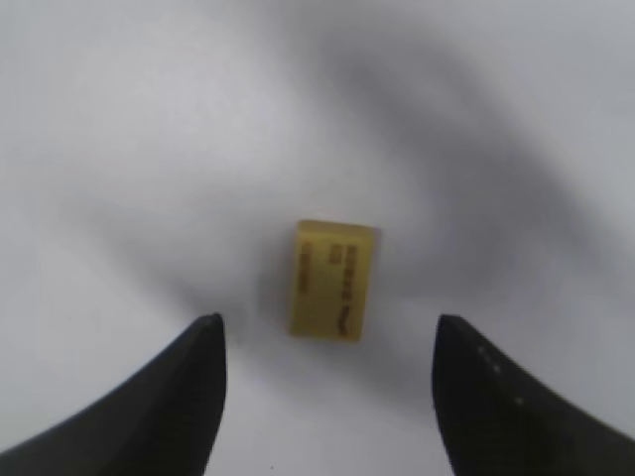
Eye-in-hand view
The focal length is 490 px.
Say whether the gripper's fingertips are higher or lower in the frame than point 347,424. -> In the frame, the gripper's fingertips appear higher than point 347,424.
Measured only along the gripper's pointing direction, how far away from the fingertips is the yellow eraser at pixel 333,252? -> 23 mm from the fingertips.
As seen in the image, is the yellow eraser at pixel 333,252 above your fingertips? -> Yes.
